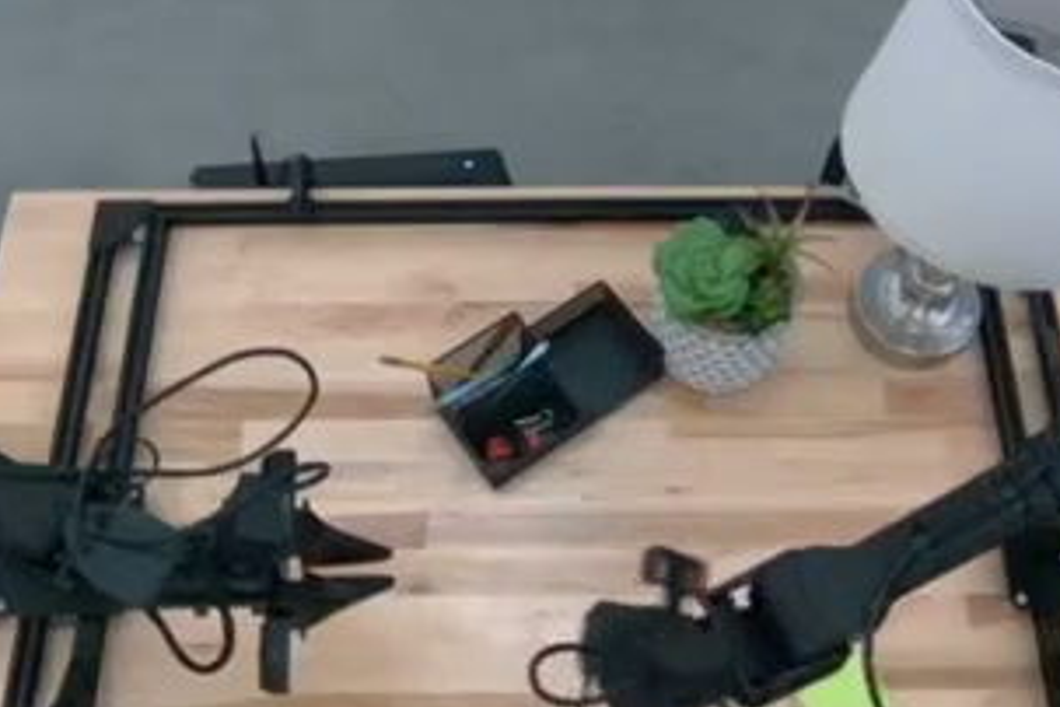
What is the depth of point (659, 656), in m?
0.704
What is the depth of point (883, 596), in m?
0.691
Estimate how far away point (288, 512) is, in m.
0.865
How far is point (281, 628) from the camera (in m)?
0.776
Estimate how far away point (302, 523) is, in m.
0.855
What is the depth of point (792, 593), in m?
0.714
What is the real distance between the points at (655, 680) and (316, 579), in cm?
26.6
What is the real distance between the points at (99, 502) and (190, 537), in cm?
6.8
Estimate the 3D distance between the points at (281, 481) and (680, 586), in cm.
32.1
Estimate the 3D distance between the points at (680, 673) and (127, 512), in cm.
37.5
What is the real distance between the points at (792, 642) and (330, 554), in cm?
36.1
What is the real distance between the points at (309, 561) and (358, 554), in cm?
4.1
